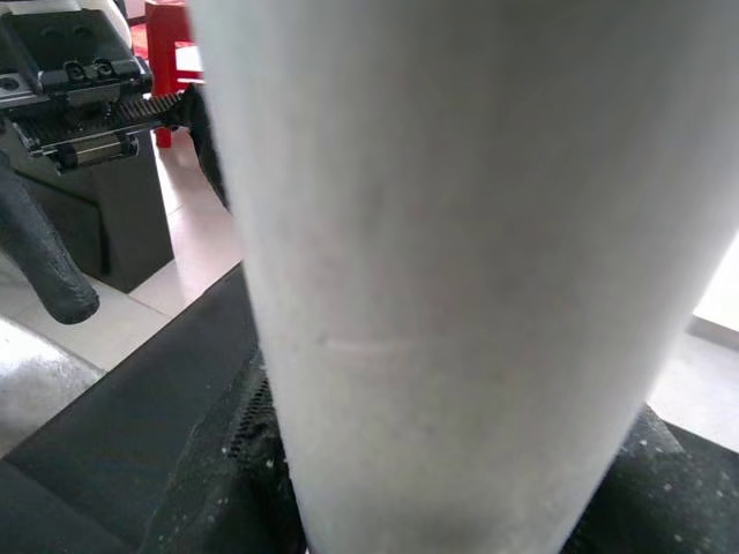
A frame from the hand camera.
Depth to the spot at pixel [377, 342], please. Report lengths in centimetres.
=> 5.0 cm.
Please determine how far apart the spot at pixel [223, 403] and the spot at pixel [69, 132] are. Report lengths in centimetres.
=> 15.6 cm.
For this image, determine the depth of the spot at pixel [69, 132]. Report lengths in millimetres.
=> 173 mm.
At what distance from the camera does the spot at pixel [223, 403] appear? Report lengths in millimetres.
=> 69 mm.
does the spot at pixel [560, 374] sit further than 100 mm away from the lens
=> No.
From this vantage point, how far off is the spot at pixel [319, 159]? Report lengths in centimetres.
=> 4.3 cm.
